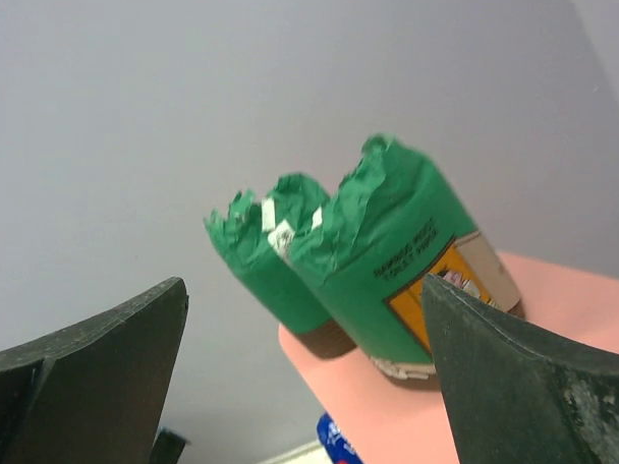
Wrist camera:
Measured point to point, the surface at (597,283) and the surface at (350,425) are 181 mm apart.
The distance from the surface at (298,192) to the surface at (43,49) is 382 mm.
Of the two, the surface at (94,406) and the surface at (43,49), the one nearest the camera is the surface at (94,406).
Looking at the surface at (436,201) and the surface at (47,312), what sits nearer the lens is the surface at (436,201).
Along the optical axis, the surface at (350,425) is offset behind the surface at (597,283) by 42 mm.
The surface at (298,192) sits 315 mm from the camera.
